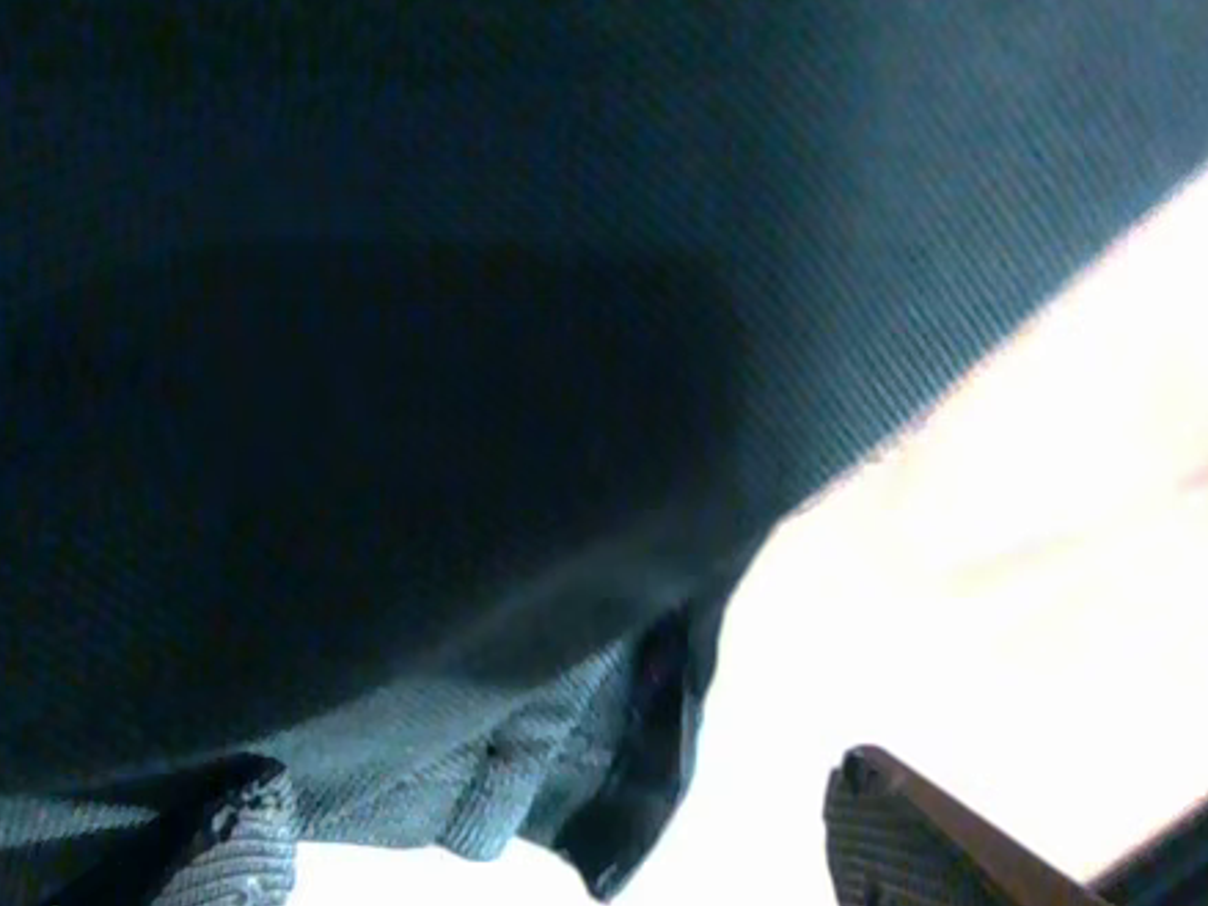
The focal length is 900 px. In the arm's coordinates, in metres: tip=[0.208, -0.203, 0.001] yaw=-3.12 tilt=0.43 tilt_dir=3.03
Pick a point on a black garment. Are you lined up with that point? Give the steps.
Black garment: pixel (295, 334)
Going straight down, the gripper lands at: (509, 711)
Error right in the picture ≈ -0.018 m
Error up in the picture ≈ 0.049 m
Picture right, in the arm's axes = (cos(yaw), sin(yaw)) = (cos(-3.12), sin(-3.12)) = (-1.000, -0.022)
Picture up, in the arm's axes = (-sin(yaw), cos(yaw)) = (0.022, -1.000)
Move = error right · picture right + error up · picture up = -0.018 · (-1.000, -0.022) + 0.049 · (0.022, -1.000) = (0.019, -0.049) m
Goal = tip + move = (0.208, -0.203) + (0.019, -0.049) = (0.227, -0.252) m
Distance to move = √(0.019² + (-0.049)²) = 0.053 m
Lined up (within 0.02 m)? 0.053 ≥ 0.02, so no
